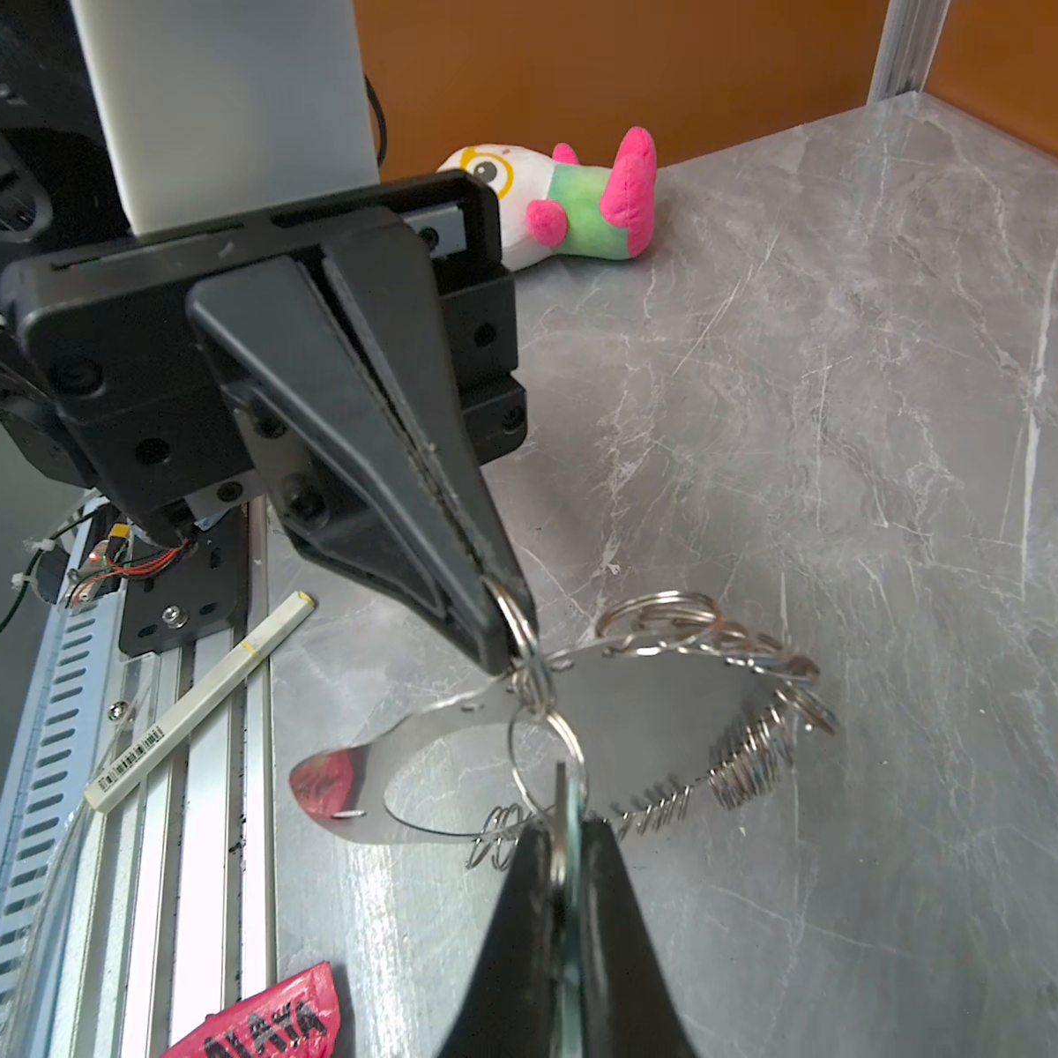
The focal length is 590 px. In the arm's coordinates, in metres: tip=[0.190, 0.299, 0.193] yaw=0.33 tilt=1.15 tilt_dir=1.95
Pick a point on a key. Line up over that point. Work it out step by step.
Key: pixel (569, 818)
Where the gripper would land: (571, 855)
Offset right in the picture ~ 0.002 m
Offset up in the picture ~ 0.000 m
Picture right, in the arm's axes = (cos(yaw), sin(yaw)) = (cos(0.33), sin(0.33)) = (0.946, 0.324)
Picture up, in the arm's axes = (-sin(yaw), cos(yaw)) = (-0.324, 0.946)
Move = offset right * picture right + offset up * picture up = 0.002 * (0.946, 0.324) + 0.000 * (-0.324, 0.946) = (0.002, 0.001) m
Goal = tip + move = (0.190, 0.299) + (0.002, 0.001) = (0.192, 0.300) m
Distance to move = sqrt(0.002**2 + 0.001**2) = 0.002 m
Lined up already (within 0.02 m)? 0.002 < 0.02, so yes
